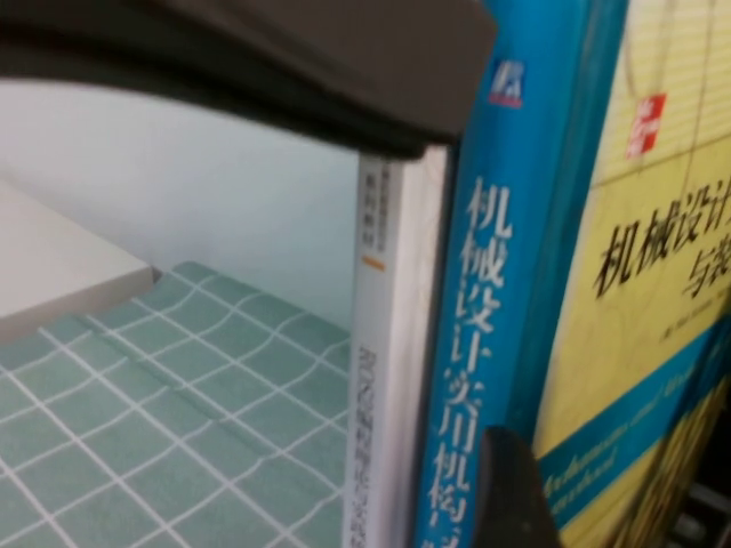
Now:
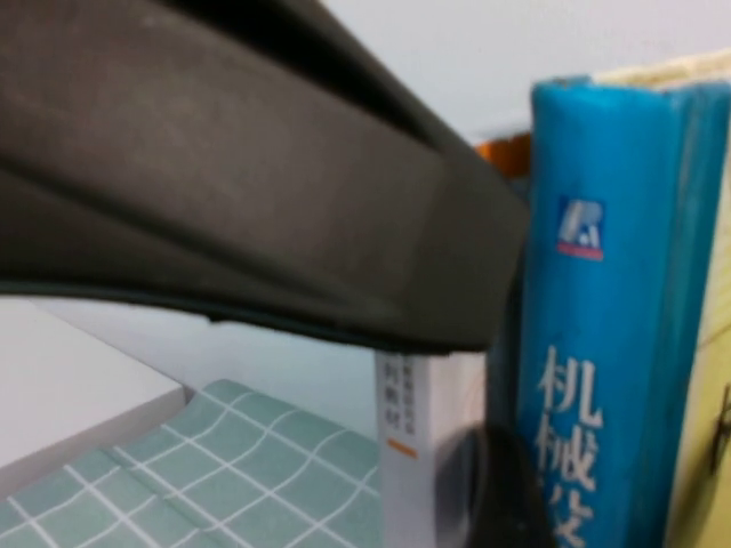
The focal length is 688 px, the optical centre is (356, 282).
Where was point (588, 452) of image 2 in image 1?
[500, 258]
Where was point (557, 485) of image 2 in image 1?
[475, 285]
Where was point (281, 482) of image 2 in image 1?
[246, 353]
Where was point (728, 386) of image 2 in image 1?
[617, 227]
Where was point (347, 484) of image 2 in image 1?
[307, 358]
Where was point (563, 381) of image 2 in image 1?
[486, 204]
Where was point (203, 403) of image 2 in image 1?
[172, 282]
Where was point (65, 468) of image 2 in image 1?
[39, 330]
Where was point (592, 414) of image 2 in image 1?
[504, 228]
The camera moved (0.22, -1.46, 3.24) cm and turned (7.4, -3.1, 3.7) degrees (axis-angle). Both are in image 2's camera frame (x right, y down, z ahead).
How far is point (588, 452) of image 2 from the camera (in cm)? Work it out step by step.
Same point in image 1: (500, 258)
Lens distortion: small
Without the rotation = (500, 258) rotated by (-7.4, 3.1, -3.7) degrees = (541, 337)
Shift in y = 337 - 452 = -115 px
Pixels from centre = 337 - 282 = 55 px
Depth = (focal length × move down - pixels from centre × move ahead) / shift = (688 × (-1.46) - 55 × 3.24) / (-115) = (-1004.48 - 178.2) / (-115) = -1182.68 / (-115) = 10.3 cm
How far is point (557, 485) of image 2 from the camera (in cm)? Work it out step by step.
Same point in image 1: (475, 285)
Lens distortion: small
Without the rotation = (475, 285) rotated by (-7.4, 3.1, -3.7) degrees = (518, 366)
Shift in y = 366 - 485 = -119 px
Pixels from centre = 366 - 282 = 84 px
Depth = (focal length × move down - pixels from centre × move ahead) / shift = (688 × (-1.46) - 84 × 3.24) / (-119) = (-1004.48 - 272.16) / (-119) = -1276.64 / (-119) = 10.7 cm
